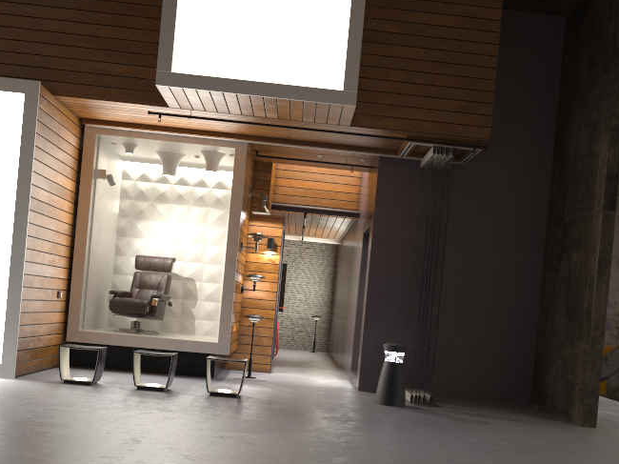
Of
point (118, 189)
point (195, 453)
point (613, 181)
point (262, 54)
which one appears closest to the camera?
point (195, 453)

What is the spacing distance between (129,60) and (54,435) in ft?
16.8

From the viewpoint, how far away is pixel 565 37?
437 inches

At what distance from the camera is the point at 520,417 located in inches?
359

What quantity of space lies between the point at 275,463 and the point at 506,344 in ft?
20.3

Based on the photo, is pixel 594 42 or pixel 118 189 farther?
pixel 118 189

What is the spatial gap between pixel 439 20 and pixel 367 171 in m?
3.14

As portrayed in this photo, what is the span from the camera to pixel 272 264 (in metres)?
12.4

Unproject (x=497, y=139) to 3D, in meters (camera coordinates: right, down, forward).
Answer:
(2.44, -1.19, 11.01)

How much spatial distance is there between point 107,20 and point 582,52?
5.54 meters

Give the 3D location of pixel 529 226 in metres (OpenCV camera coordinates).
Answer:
(2.86, -0.08, 10.92)

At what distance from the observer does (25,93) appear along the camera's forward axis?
9037 mm

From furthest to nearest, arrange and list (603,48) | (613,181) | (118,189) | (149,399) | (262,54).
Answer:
(118,189) > (262,54) > (603,48) > (613,181) > (149,399)

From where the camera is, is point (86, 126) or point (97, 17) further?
point (86, 126)

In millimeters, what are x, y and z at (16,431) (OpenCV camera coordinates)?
(-1969, 1338, 5661)

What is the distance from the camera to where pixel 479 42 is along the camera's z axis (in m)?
9.70

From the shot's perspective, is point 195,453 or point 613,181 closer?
point 195,453

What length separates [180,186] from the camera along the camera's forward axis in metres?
12.4

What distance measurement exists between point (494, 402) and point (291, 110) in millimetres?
4595

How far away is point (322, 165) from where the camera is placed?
12282 mm

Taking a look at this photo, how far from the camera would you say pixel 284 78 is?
10398mm

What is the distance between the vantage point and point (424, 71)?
964cm

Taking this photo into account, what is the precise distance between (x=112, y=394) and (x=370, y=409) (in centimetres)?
263
